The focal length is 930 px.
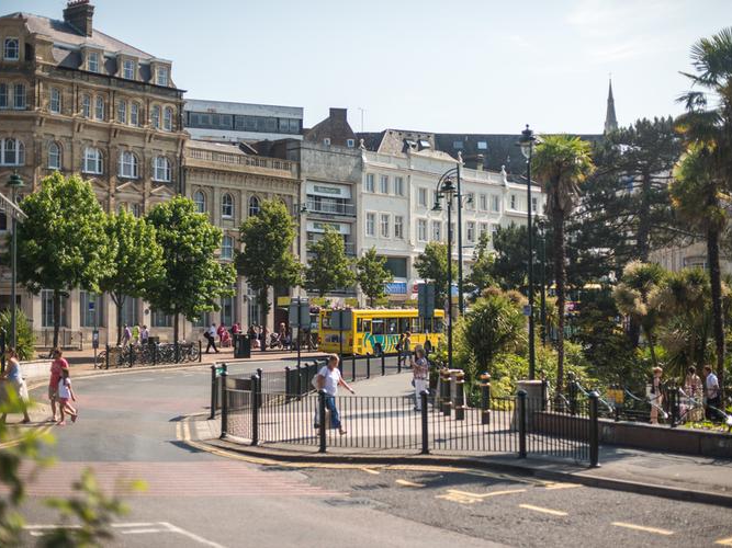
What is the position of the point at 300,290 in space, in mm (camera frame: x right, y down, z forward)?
(-4973, 1285, 70192)

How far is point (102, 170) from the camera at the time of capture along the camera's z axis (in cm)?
5993

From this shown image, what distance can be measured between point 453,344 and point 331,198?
40834 millimetres

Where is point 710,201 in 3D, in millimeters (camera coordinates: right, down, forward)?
(10590, -2243, 28402)

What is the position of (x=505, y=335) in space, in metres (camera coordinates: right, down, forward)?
(5.00, 2.22, 33.22)

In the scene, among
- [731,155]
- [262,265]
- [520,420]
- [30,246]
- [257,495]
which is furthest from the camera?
[262,265]

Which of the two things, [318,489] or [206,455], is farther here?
[206,455]

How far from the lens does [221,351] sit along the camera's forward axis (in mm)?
55768

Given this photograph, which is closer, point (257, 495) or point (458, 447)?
point (257, 495)

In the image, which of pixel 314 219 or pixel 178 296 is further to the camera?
pixel 314 219

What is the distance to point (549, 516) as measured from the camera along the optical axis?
11.8 metres

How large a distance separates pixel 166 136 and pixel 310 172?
13586 mm

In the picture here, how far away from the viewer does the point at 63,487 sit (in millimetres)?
13634

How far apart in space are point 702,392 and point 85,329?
4464 cm

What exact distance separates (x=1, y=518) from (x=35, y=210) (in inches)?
1762

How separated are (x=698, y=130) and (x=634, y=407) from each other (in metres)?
7.33

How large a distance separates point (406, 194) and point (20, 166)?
33.3 m

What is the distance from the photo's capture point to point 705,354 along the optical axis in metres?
30.1

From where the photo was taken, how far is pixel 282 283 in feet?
201

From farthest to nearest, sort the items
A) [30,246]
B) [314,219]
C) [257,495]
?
[314,219] → [30,246] → [257,495]

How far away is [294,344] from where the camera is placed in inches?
2340

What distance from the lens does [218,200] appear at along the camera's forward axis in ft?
216

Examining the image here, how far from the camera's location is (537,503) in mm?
12652
